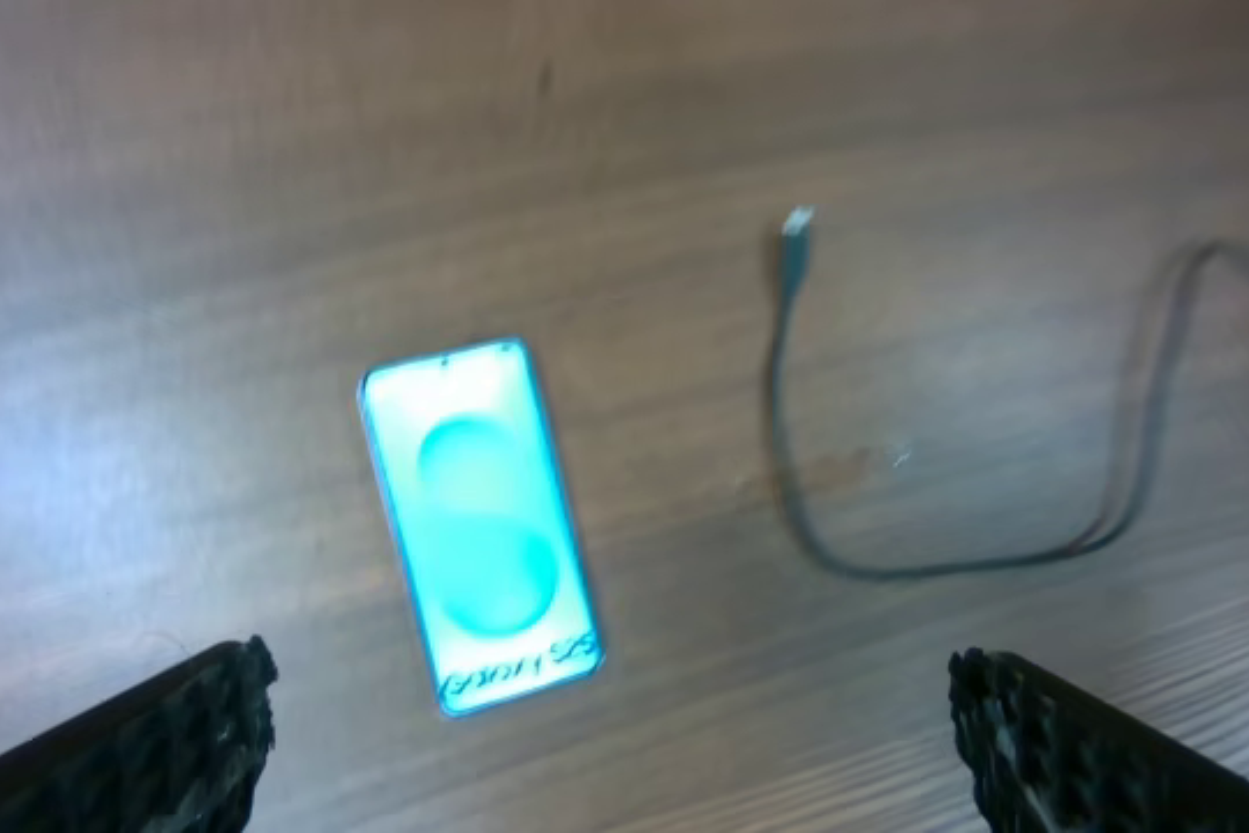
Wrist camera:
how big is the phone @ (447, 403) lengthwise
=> 14.6 centimeters.
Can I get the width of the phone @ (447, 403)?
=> 7.2 centimeters.
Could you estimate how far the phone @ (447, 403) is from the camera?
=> 31.0 centimeters.
